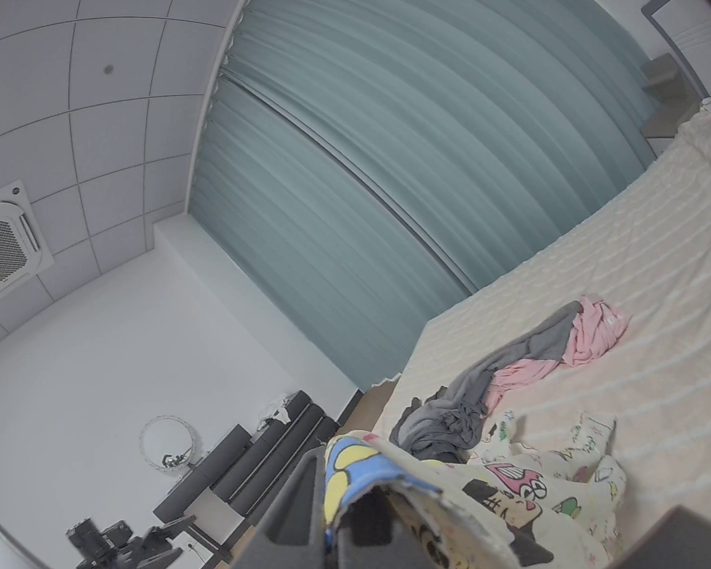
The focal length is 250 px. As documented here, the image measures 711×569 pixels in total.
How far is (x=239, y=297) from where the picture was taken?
7.737ft

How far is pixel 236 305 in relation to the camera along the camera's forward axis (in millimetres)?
2293

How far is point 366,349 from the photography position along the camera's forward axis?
2.215 m

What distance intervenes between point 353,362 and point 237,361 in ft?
3.906

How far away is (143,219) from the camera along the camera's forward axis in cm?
205.3

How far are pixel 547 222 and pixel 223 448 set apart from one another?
2.650 metres

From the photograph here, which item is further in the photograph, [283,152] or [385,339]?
[385,339]

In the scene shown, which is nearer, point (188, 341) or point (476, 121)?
point (476, 121)

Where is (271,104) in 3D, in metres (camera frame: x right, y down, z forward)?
(-0.560, -1.313, 1.555)

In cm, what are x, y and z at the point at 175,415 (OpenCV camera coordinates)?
(-159.9, 114.2, 169.3)

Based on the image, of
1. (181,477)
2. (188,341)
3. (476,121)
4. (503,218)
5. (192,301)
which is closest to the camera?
(476,121)

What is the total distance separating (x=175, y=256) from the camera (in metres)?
2.270

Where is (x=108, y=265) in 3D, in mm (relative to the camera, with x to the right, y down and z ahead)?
(-2636, -300, 1949)

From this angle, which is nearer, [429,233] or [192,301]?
[429,233]

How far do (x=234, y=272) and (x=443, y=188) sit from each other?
6.970ft

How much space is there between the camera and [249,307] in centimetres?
235.7

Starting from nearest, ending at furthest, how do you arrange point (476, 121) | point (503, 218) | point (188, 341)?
point (476, 121) → point (503, 218) → point (188, 341)

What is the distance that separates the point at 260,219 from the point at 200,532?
2.750 m

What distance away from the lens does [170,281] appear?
2.360 meters

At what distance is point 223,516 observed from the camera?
133.9 cm

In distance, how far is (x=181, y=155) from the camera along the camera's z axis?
6.409 ft

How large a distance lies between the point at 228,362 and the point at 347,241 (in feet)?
5.530

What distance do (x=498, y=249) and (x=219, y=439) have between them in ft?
7.995
